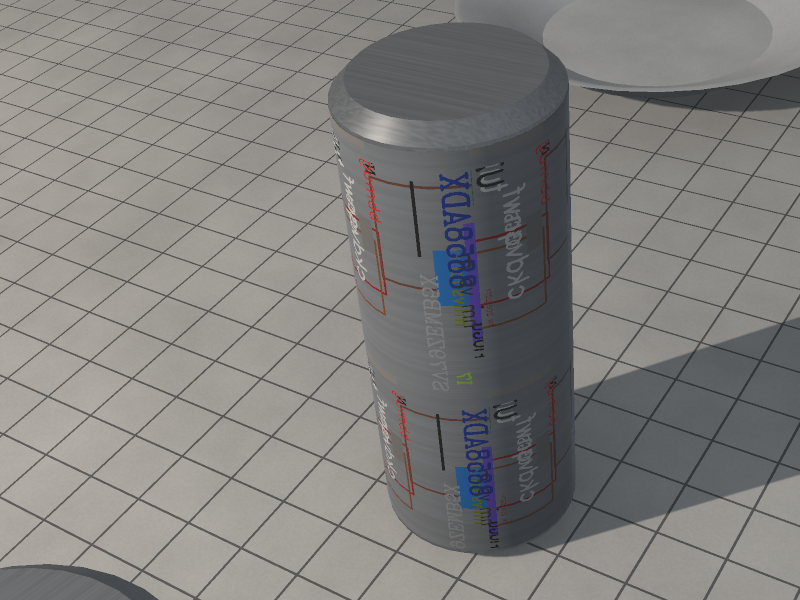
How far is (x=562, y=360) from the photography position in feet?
0.983

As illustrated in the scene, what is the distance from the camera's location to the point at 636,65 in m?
0.527

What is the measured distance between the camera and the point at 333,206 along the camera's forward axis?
472 millimetres

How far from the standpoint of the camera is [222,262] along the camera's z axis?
450 millimetres

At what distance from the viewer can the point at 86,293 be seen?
44.3 cm

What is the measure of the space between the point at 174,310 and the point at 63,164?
4.92 inches

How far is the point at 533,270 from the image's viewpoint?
274 mm

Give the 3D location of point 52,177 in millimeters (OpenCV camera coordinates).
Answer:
(-146, -51, 511)

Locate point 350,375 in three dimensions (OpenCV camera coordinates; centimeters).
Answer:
(-1.6, 2.4, 39.3)

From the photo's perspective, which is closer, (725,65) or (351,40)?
(725,65)

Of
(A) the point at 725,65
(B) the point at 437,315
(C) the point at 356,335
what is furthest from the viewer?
(A) the point at 725,65

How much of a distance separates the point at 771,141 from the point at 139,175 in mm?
255

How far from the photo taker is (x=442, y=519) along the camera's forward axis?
32.0 centimetres

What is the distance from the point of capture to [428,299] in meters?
0.274

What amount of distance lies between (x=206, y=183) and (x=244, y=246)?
0.167ft

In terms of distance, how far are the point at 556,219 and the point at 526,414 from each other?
53 mm

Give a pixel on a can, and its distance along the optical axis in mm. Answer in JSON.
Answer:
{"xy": [464, 275], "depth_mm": 268}

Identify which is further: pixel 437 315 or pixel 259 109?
pixel 259 109
